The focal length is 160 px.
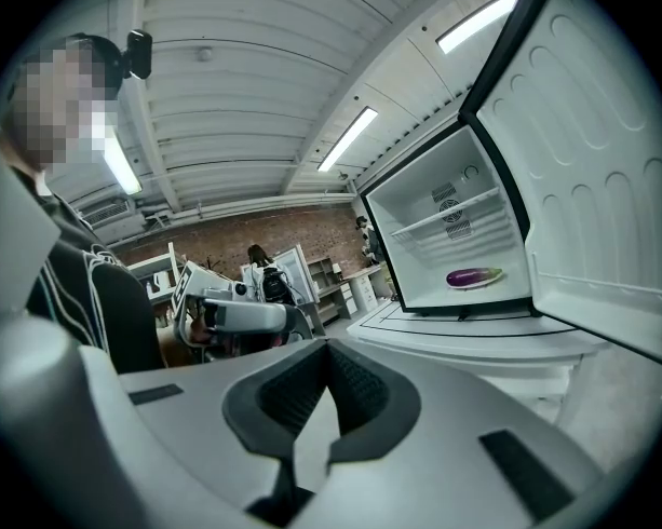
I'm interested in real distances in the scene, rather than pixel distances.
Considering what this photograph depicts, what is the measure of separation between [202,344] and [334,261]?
3470 mm

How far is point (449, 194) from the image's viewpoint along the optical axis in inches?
19.42

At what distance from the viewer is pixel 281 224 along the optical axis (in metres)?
3.140

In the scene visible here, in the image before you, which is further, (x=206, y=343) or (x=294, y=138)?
(x=294, y=138)

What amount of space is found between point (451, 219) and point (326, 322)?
299.8 centimetres

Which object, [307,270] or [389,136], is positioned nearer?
[307,270]

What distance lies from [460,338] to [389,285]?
2755mm

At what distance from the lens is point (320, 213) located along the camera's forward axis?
3701 millimetres

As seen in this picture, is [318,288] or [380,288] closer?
[318,288]

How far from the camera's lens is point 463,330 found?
34.6cm

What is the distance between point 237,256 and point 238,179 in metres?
1.313

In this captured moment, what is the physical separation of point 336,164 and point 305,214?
4.058 ft

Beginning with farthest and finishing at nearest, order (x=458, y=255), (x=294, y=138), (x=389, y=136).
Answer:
(x=389, y=136) > (x=294, y=138) > (x=458, y=255)

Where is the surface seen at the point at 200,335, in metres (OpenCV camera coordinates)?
(-0.153, 0.084, 0.153)

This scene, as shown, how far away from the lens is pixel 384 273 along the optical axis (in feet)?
9.223

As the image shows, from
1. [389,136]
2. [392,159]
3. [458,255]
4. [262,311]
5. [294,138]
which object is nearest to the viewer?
[262,311]

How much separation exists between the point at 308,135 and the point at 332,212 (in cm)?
205.8

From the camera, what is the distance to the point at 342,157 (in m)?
2.773

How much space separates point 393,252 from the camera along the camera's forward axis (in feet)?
1.816

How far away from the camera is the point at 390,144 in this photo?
272.7cm

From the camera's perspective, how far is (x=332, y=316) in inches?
127.22

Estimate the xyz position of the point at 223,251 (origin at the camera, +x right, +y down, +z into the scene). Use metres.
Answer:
(-1.840, -0.227, 2.478)

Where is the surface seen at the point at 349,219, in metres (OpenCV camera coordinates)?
(0.479, -1.172, 4.151)
